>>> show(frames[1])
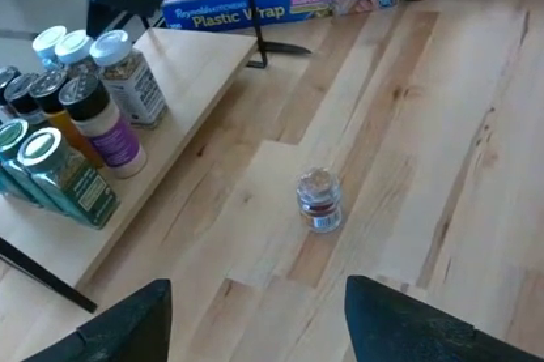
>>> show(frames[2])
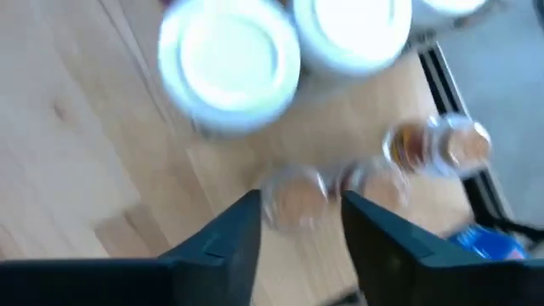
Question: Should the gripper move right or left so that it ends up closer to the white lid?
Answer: right

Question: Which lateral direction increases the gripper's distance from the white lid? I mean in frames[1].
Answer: right

